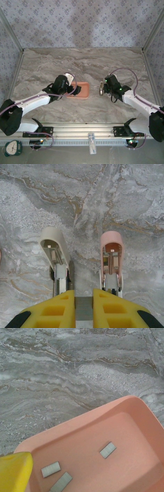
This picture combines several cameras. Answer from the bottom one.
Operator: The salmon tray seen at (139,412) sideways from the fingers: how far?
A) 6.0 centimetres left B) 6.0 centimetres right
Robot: B)
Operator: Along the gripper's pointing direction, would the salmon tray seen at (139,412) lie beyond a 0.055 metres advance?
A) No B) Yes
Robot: B)
